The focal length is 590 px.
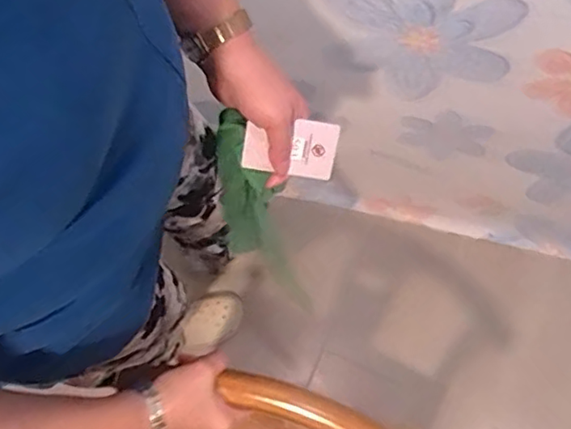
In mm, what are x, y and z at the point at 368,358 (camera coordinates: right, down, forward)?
(174, 302, 1247)

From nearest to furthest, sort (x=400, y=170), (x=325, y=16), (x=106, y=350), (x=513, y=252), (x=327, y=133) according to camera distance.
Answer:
(x=327, y=133) → (x=106, y=350) → (x=325, y=16) → (x=400, y=170) → (x=513, y=252)

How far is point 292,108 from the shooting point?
49.1 centimetres

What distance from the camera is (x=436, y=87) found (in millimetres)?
904

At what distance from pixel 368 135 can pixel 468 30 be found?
13.09 inches

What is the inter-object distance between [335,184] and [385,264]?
0.700ft

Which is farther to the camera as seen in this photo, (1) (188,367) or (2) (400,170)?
(2) (400,170)

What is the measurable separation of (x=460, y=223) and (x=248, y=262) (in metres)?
0.462

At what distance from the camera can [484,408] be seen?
1.199 metres

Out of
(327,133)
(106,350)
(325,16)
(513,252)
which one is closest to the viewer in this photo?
(327,133)

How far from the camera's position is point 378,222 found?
1.311 metres

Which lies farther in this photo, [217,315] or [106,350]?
[217,315]

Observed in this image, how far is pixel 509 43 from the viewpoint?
0.798 m

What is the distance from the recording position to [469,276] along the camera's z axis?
1.289 meters

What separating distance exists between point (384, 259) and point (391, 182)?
186 mm

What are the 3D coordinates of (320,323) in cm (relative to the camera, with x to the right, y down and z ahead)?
(7.5, 23.2, 126.5)

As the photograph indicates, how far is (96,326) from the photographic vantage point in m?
0.524

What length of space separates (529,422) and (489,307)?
23.5 centimetres

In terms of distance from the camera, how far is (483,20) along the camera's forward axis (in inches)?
30.02

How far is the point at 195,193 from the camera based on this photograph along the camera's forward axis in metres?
0.744

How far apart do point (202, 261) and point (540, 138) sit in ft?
2.118

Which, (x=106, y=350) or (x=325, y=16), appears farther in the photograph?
(x=325, y=16)

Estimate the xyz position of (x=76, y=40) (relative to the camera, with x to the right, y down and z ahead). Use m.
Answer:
(-0.087, -0.073, 0.248)
